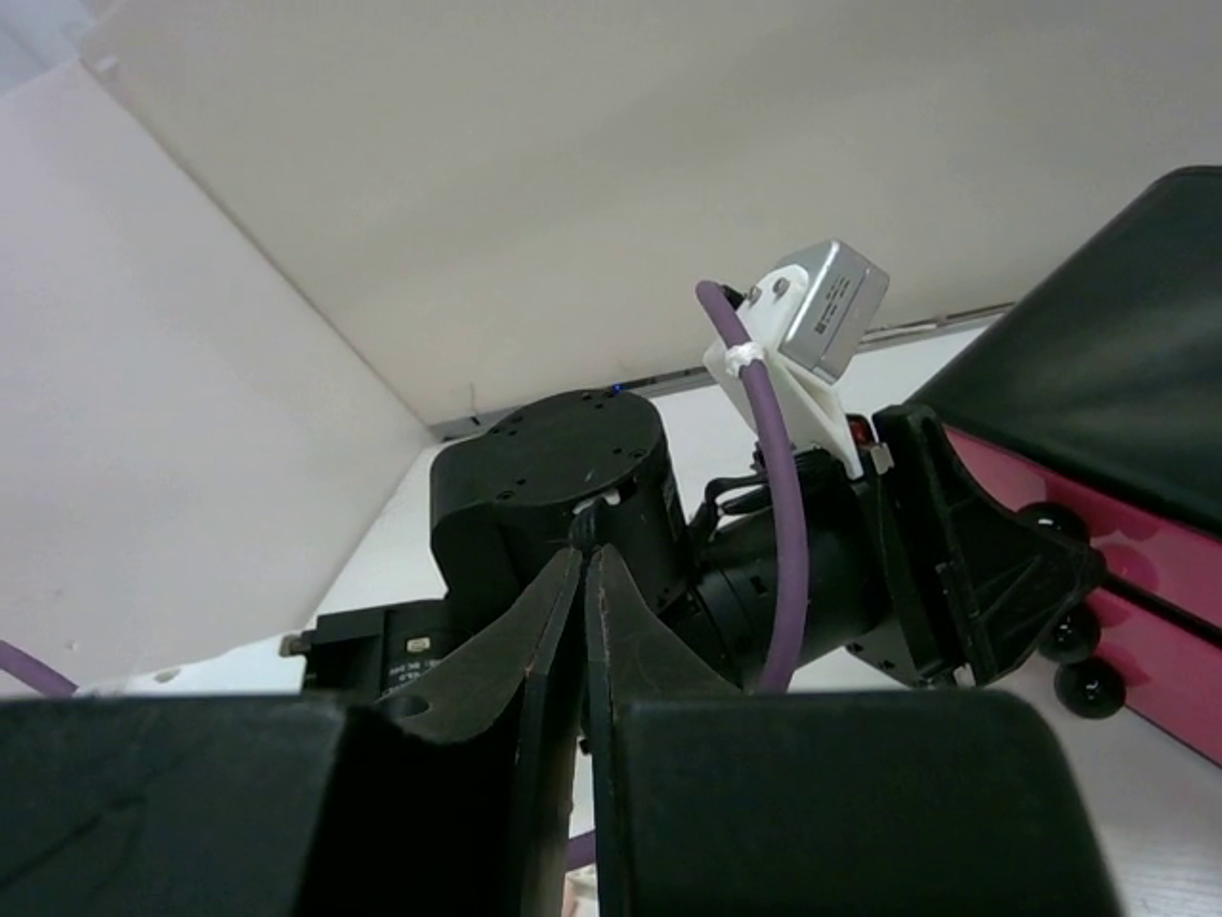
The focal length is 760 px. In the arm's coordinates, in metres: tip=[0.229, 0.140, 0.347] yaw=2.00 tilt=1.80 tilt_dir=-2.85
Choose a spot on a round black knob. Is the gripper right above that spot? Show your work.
Round black knob: pixel (1072, 640)
Spot straight below the gripper: (851, 881)
Offset right in the image ≈ 0.098 m
Offset up in the image ≈ 0.099 m
Image right, in the arm's axes = (cos(yaw), sin(yaw)) = (cos(2.00), sin(2.00)) = (-0.416, 0.909)
Image up, in the arm's axes = (-sin(yaw), cos(yaw)) = (-0.909, -0.416)
Move = offset right × image right + offset up × image up = 0.098 × (-0.416, 0.909) + 0.099 × (-0.909, -0.416) = (-0.131, 0.048) m
Target = tip + move = (0.229, 0.140) + (-0.131, 0.048) = (0.098, 0.188) m
Distance to move = √((-0.131)² + 0.048²) = 0.140 m
Lined up (within 0.02 m)? 0.140 ≥ 0.02, so no
